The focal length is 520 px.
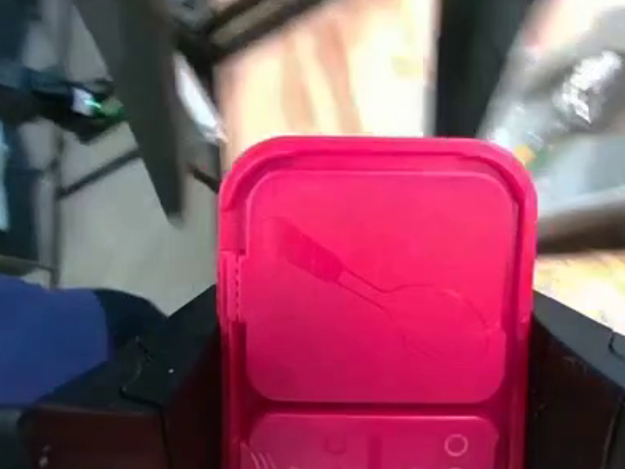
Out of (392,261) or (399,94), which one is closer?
(392,261)

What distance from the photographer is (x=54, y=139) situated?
100.54 inches

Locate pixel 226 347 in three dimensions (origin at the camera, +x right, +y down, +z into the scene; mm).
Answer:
(-13, 17, 79)

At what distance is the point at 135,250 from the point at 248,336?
2062 mm

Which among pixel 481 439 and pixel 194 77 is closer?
pixel 481 439

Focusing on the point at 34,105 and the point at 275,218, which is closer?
the point at 275,218

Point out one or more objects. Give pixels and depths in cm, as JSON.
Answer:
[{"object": "red lid", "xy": [379, 294], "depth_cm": 7.6}]

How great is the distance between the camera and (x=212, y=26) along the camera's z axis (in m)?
0.678

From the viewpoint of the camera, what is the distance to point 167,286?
6.153ft

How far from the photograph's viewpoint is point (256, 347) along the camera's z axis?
0.254 ft

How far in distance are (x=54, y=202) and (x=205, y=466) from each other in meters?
2.636

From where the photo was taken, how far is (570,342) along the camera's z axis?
0.235 ft

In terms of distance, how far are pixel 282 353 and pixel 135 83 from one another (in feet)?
0.232

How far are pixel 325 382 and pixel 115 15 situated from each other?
0.085 m

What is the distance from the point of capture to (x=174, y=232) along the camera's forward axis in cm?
192.3

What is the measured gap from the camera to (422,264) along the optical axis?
7.5cm

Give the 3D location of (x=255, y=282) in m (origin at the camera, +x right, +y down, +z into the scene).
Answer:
(-0.008, 0.007, 0.077)

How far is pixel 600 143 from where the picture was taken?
1.330 ft
